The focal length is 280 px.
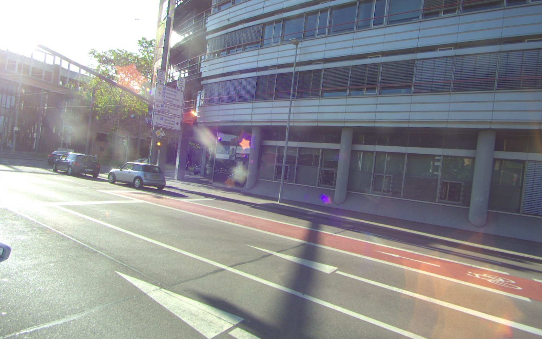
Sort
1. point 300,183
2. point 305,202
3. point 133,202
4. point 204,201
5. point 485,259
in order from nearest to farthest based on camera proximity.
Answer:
point 485,259
point 133,202
point 204,201
point 305,202
point 300,183

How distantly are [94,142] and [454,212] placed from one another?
73.8 m

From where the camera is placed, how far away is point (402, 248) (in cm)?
811

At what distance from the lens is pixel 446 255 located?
7.94 metres

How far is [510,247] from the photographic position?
9954mm

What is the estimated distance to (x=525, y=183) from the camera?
37.8 feet

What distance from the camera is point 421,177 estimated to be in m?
13.5

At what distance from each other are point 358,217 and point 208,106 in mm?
12850

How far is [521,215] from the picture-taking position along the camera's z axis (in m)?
11.5

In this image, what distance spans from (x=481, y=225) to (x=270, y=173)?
11.2 metres

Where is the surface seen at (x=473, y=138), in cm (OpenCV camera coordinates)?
(910, -170, 1257)

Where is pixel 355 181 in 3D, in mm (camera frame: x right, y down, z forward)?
(4551, 224, 15150)

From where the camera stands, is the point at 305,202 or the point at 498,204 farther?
the point at 305,202

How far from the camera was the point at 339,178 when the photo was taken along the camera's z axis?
581 inches

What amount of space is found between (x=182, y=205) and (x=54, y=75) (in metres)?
68.0

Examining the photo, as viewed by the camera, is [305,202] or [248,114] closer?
[305,202]

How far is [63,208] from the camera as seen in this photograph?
7456mm

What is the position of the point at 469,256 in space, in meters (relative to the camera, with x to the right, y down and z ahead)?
(5.93, 2.27, 8.35)

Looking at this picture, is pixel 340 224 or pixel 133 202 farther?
pixel 340 224

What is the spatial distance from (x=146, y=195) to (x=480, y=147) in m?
14.8

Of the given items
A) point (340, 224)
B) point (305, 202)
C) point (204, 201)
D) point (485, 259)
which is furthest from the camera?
point (305, 202)

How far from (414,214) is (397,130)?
4.06 metres

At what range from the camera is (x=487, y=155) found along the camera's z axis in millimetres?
11601
